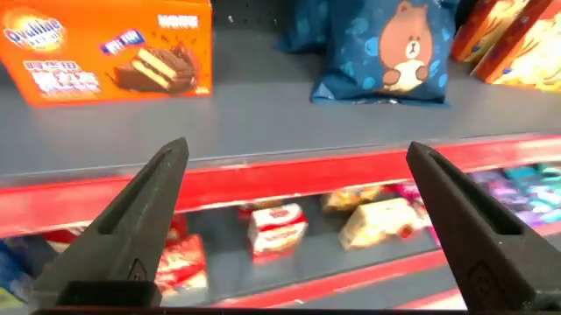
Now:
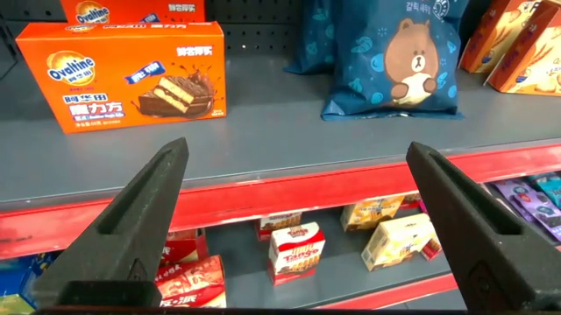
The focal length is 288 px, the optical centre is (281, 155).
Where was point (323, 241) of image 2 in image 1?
[302, 223]
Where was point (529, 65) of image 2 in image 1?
[517, 57]
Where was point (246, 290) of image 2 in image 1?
[226, 268]
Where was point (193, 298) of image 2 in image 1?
[171, 276]
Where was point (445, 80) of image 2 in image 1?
[437, 69]
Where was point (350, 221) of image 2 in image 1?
[329, 203]
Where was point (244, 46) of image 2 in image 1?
[230, 18]
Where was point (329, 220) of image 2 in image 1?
[308, 199]
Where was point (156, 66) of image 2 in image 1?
[134, 34]
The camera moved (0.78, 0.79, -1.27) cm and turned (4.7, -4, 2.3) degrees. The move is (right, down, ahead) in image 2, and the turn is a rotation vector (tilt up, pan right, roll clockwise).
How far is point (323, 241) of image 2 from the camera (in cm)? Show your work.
In image 1: (302, 223)
Lens distortion: small
Without the rotation = (302, 223) rotated by (-4.7, 4, -2.3) degrees = (326, 248)
Disparity in y = 248 - 241 = 7 px, too small to triangulate
Depth ≈ 58.5 cm
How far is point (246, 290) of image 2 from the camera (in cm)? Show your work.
In image 1: (226, 268)
Lens distortion: small
Without the rotation = (226, 268) rotated by (-4.7, 4, -2.3) degrees = (250, 297)
Disparity in y = 297 - 290 = 7 px, too small to triangulate
Depth ≈ 61.4 cm
